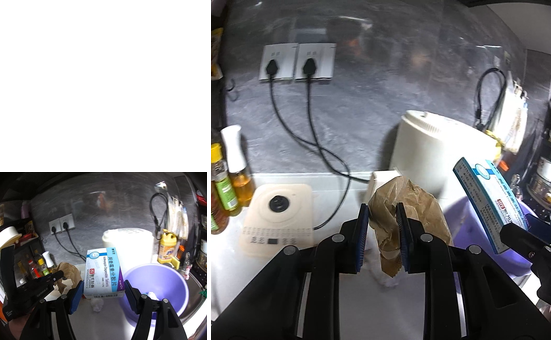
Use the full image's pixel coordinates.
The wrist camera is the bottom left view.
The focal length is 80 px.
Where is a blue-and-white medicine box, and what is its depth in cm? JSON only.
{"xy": [103, 272], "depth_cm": 13.1}
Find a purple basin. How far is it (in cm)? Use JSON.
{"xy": [161, 275], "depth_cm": 21.2}
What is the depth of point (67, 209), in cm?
35.7
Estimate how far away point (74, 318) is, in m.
0.25
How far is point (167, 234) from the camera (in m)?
0.37
